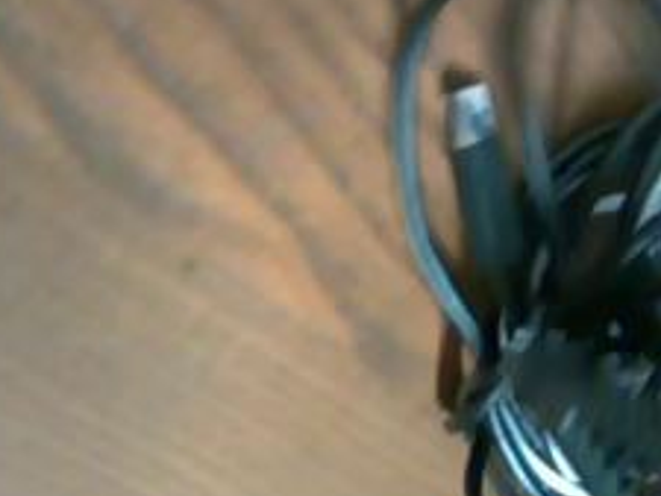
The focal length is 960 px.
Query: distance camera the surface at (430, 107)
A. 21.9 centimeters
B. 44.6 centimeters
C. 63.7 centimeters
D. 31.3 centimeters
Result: A
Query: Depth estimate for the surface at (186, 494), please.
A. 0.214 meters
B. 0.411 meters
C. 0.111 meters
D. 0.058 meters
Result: A
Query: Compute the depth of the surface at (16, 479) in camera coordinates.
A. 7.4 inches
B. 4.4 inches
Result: A
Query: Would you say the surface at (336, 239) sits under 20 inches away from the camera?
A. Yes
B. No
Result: A
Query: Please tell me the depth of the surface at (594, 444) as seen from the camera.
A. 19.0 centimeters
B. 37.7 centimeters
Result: A
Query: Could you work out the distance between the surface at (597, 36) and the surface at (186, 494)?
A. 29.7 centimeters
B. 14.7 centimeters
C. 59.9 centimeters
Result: B
